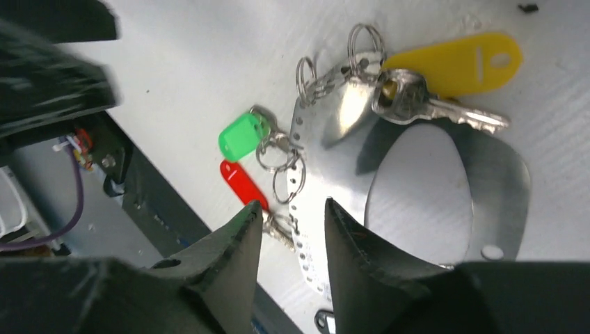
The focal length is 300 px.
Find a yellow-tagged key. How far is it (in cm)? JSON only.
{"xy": [467, 65], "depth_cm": 11.0}
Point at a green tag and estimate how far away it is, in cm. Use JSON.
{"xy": [242, 135], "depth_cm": 18.7}
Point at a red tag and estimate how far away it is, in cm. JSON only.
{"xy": [236, 177], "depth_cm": 21.2}
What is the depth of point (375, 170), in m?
0.151
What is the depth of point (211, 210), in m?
0.253
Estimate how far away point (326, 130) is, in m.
0.157
